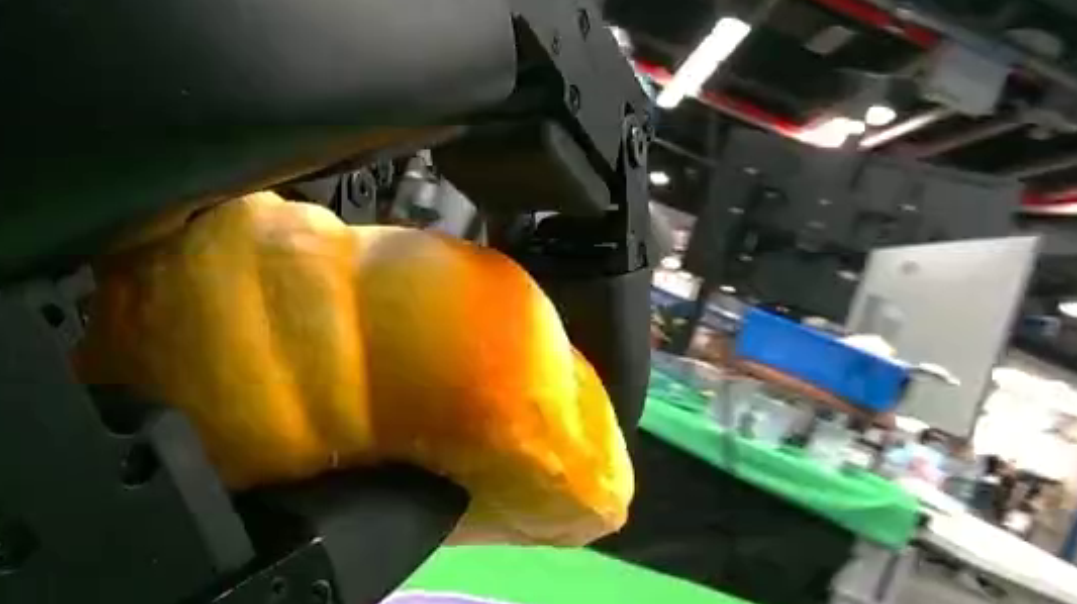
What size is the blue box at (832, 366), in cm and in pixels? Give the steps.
True size ≈ 23.8 cm
Edge pixels: (742, 328), (899, 394)
Size in the image = sqrt((899 - 742)^2 + (394 - 328)^2) = 170 px
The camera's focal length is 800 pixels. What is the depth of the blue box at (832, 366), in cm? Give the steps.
Distance = focal length * true size / size in the image = 800 * 23.8 / 170 = 112.0 cm
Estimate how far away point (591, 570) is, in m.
0.543
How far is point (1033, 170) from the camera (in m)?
5.934
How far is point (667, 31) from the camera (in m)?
6.112
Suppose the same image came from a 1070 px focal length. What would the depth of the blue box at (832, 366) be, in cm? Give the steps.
Distance = focal length * true size / size in the image = 1070 * 23.8 / 170 = 149.8 cm
